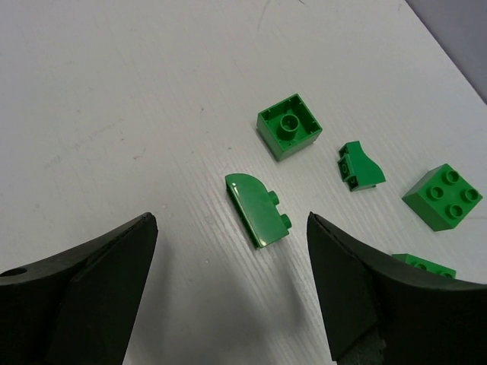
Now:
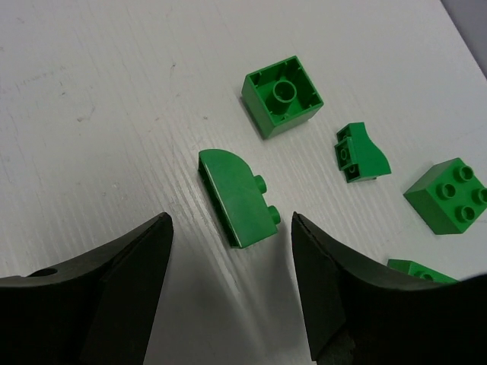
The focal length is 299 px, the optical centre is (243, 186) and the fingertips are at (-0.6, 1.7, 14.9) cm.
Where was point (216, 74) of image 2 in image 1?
[236, 113]
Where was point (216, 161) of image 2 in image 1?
[238, 182]
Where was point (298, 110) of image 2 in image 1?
[304, 135]
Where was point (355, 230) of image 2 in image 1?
[360, 231]
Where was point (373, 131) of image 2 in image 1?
[371, 146]
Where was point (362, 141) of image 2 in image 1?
[358, 157]
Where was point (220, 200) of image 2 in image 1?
[243, 212]
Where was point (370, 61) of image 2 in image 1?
[365, 87]
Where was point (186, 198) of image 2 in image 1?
[218, 212]
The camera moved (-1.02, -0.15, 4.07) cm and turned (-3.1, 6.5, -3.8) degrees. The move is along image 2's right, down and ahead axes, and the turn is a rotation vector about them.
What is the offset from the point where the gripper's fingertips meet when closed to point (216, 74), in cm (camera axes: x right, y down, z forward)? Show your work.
Match in image 1: (236, 113)
Lens distortion: small
Corrected for the turn = (236, 113) rotated by (3.1, -6.5, 3.8) degrees = (207, 93)
Disparity in y = 93 - 74 = 19 px
Pixels from centre = 93 - 186 = -93 px
Depth = (focal length * move down - pixels from centre * move ahead) / disparity = (299 * (-0.15) - (-93) * 4.07) / 19 = (-44.85 - (-378.51)) / 19 = 333.66 / 19 = 17.6 cm
Right of the camera = (x - centre x) * depth / focal length = (216 - 243) * 17.6 / 299 = -1.6 cm
Down from the camera = (y - centre y) * depth / focal length = (74 - 186) * 17.6 / 299 = -6.6 cm
Offset = (right, down, depth) - fingertips = (-1.6, -6.6, 17.6) - (-0.6, 1.7, 14.9) = (-1.0, -8.3, 2.7) cm
Is that point where the fingertips would close? no
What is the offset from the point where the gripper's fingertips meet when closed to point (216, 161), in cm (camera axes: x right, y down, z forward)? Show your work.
Match in image 1: (238, 182)
Lens distortion: small
Corrected for the turn = (238, 182) rotated by (3.1, -6.5, 3.8) degrees = (205, 164)
Disparity in x = 205 - 216 = -11 px
Pixels from centre = 205 - 243 = -38 px
Depth = (focal length * move right - pixels from centre * move ahead) / disparity = (299 * (-1.02) - (-38) * 4.07) / (-11) = (-304.98 - (-154.66)) / (-11) = -150.32 / (-11) = 13.7 cm
Right of the camera = (x - centre x) * depth / focal length = (216 - 243) * 13.7 / 299 = -1.2 cm
Down from the camera = (y - centre y) * depth / focal length = (161 - 186) * 13.7 / 299 = -1.1 cm
Offset = (right, down, depth) - fingertips = (-1.2, -1.1, 13.7) - (-0.6, 1.7, 14.9) = (-0.6, -2.8, -1.2) cm
Is that point where the fingertips would close? no
